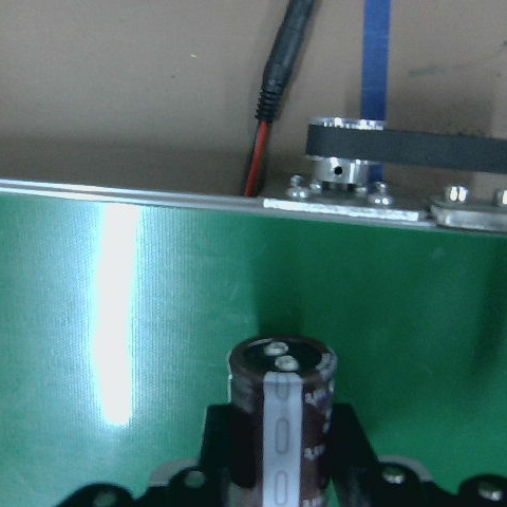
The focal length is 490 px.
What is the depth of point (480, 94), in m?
0.193
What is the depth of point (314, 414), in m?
0.129
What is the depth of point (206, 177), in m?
0.214
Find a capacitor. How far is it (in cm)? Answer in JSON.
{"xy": [280, 374], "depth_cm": 12.8}
